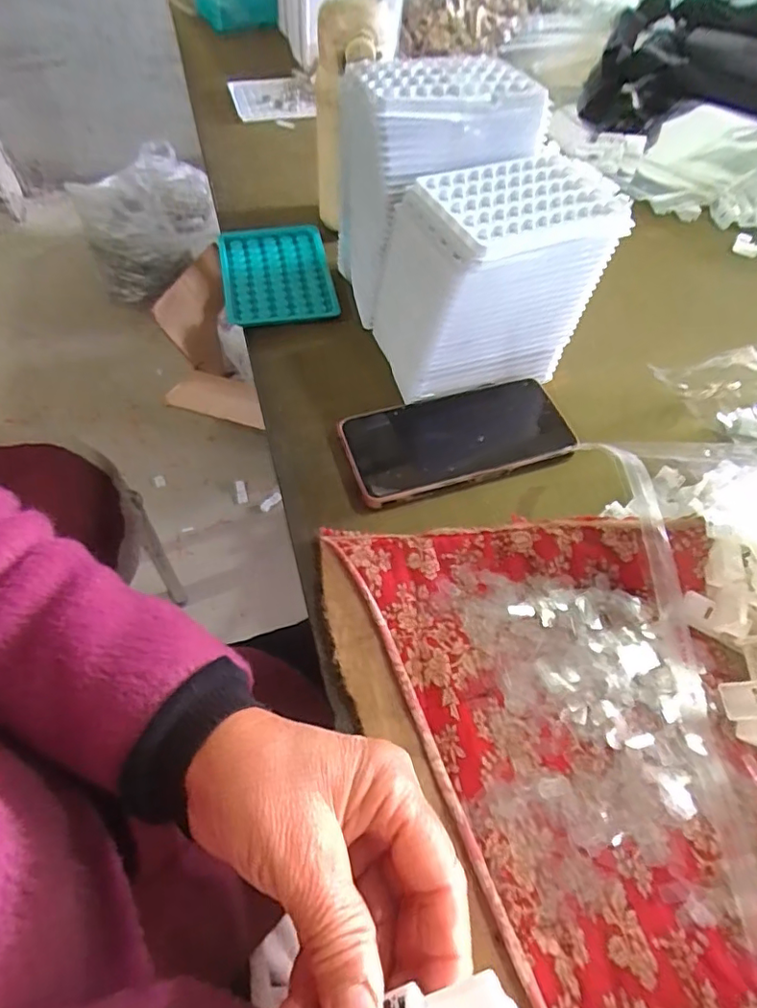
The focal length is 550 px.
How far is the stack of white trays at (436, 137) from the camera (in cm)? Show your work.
Endpoints: (369, 62), (369, 330)
True span ≈ 21.3 cm
Apparent span = 330 − 62 = 268 px
Distance from the camera = focal length × true span / apparent span = 550 × 21.3 / 268 = 43.7 cm
